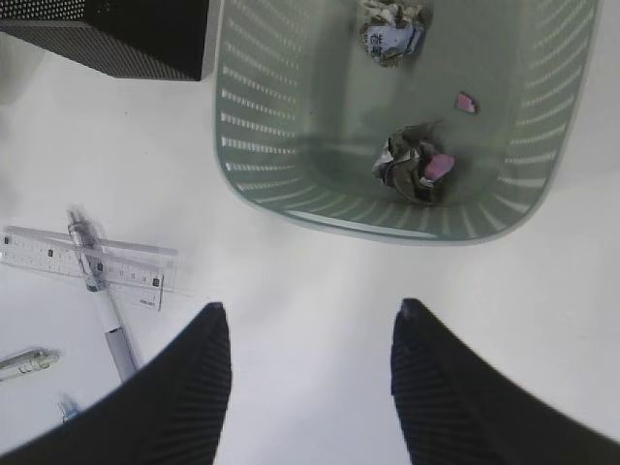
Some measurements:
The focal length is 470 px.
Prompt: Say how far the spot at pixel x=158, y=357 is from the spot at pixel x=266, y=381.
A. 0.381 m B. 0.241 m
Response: B.

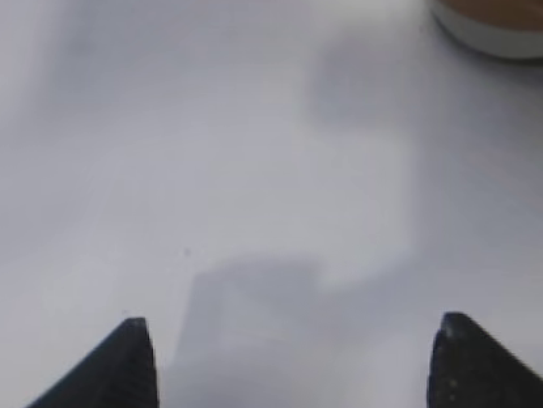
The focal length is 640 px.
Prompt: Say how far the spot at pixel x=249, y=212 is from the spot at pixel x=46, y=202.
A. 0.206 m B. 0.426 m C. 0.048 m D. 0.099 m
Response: C.

